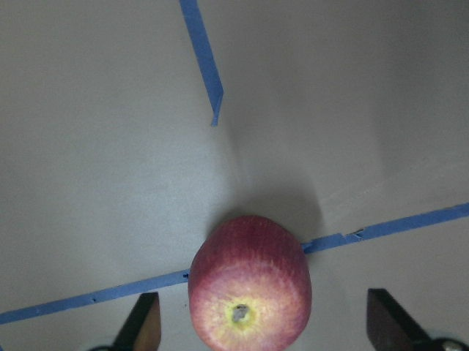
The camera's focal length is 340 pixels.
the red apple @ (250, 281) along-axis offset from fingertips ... 0.8 inches
